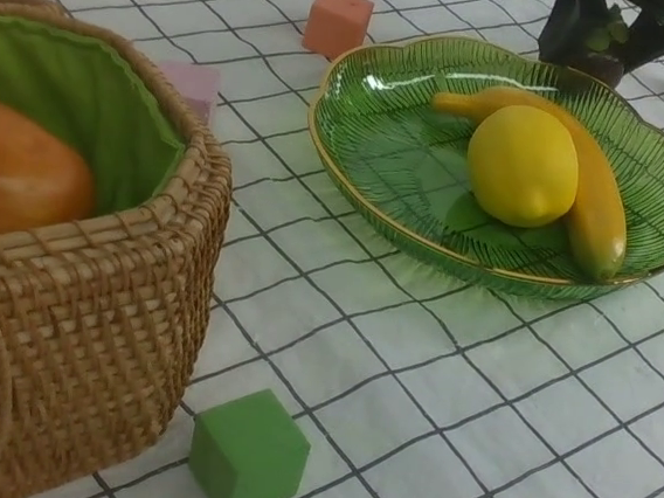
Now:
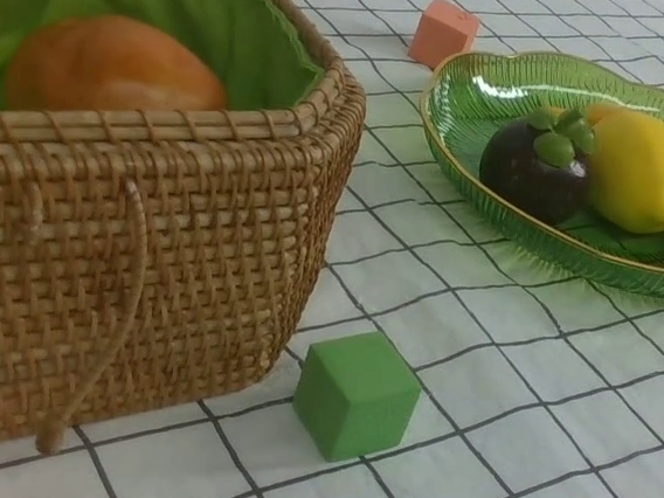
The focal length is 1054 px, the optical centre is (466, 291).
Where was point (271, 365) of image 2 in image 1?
[165, 427]
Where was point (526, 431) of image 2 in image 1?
[422, 463]
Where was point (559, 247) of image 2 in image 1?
[449, 263]
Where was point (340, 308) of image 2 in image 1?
[236, 349]
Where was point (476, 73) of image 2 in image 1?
[368, 70]
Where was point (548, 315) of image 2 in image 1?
[445, 330]
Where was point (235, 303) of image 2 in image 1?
[115, 388]
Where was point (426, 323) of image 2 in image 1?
[321, 357]
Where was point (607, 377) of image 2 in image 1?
[503, 391]
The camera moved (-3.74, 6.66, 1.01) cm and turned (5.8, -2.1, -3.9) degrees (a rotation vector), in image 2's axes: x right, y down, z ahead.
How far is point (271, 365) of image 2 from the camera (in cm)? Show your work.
Match in image 1: (165, 427)
Lens distortion: small
Without the rotation = (165, 427) rotated by (-5.8, 2.1, 3.9) degrees = (189, 515)
Parallax in y = 515 − 365 = 150 px
Pixels from centre = 515 − 291 = 224 px
Depth = (focal length × move down − pixels from centre × move ahead) / parallax = (1054 × 6.66 − 224 × 1.01) / 150 = (7019.64 − 226.24) / 150 = 6793.4 / 150 = 45.3 cm
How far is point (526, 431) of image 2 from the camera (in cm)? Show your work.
Match in image 1: (422, 463)
Lens distortion: small
Without the rotation = (422, 463) rotated by (-5.8, 2.1, 3.9) degrees = (445, 572)
Parallax in y = 572 − 431 = 141 px
Pixels from centre = 572 − 291 = 281 px
Depth = (focal length × move down − pixels from centre × move ahead) / parallax = (1054 × 6.66 − 281 × 1.01) / 141 = (7019.64 − 283.81) / 141 = 6735.83 / 141 = 47.8 cm
